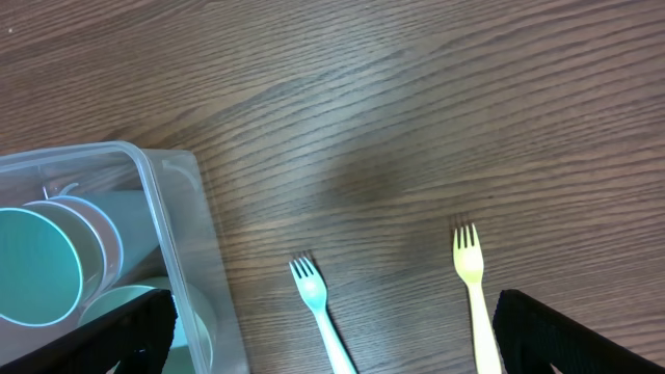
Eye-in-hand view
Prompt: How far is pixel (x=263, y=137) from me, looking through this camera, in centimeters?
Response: 30.5 cm

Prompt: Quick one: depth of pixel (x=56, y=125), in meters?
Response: 0.317 m

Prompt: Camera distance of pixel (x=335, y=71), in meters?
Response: 0.291 m

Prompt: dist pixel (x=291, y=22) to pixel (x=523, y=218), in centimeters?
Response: 26.7 cm

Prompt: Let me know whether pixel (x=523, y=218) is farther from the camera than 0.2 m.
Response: yes

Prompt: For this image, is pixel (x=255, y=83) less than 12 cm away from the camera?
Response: no

